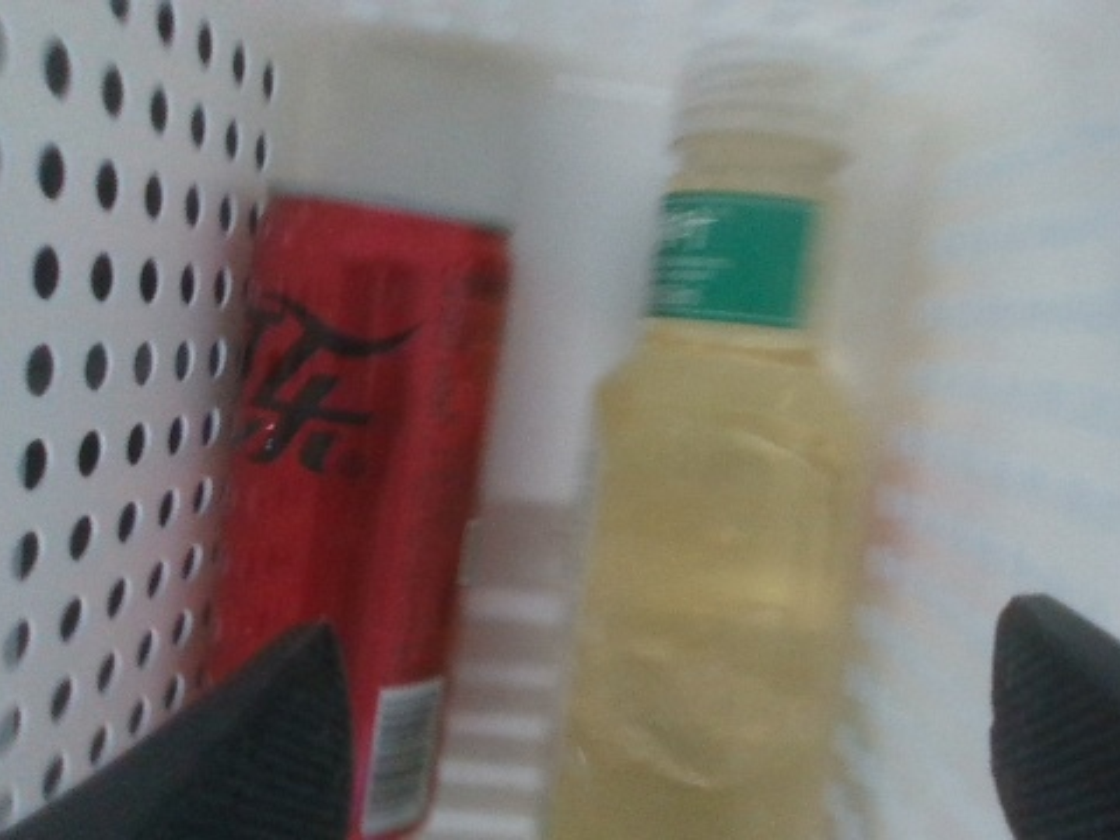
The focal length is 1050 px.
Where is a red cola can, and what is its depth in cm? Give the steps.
Pixel: (355, 500)
Edges: (232, 504), (464, 534)
Apparent size = sqrt((464 - 232)**2 + (534 - 504)**2) = 234 px
True size ~ 5.2 cm
Depth = focal length * true size / apparent size = 1050 * 5.2 / 234 = 23.3 cm
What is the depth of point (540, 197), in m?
0.26
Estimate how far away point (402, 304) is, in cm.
22.8
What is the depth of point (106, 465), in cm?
20.1
